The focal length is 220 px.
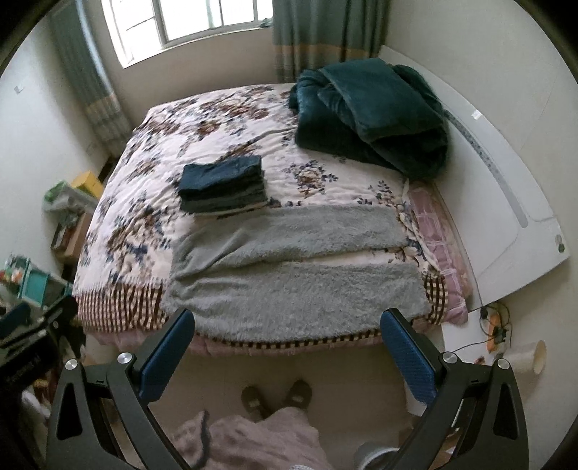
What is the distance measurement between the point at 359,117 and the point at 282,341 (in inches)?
37.26

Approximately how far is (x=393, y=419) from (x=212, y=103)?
241.6 cm

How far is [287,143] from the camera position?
109.8 cm

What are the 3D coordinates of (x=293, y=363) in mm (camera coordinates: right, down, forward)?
(25, 622, 1047)

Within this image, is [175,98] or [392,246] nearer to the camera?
[392,246]

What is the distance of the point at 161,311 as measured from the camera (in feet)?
2.229

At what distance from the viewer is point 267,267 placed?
0.761 m

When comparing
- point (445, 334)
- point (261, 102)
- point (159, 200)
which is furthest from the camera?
point (261, 102)

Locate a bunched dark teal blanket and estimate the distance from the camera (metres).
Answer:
[372, 119], 0.798 metres

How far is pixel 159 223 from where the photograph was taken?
2.867 feet

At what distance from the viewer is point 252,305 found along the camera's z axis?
0.694 metres

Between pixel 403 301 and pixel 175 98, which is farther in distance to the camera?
pixel 175 98

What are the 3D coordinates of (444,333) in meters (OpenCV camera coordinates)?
(0.607, 0.345, 0.660)

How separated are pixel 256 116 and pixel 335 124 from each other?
568 mm

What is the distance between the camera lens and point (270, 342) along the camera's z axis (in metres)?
0.659

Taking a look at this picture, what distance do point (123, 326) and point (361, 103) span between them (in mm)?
1402

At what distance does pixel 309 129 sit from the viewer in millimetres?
967

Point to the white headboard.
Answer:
(506, 202)

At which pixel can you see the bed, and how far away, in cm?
(151, 170), 105.0 cm

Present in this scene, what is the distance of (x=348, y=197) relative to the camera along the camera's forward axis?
0.918 m
